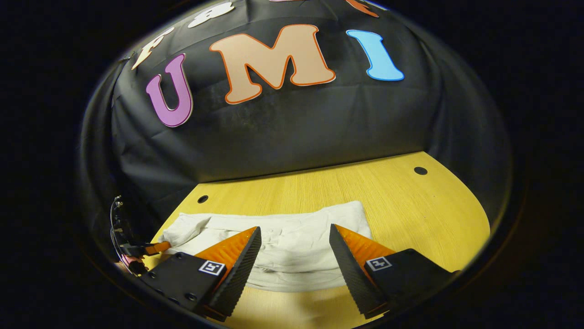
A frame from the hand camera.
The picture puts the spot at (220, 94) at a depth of 355mm.
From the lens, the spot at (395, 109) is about 373mm away.
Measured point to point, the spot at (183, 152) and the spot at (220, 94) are 307mm apart.
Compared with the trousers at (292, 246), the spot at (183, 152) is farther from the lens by 211mm.
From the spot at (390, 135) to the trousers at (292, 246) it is 497mm.
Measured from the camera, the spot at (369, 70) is 322mm away.
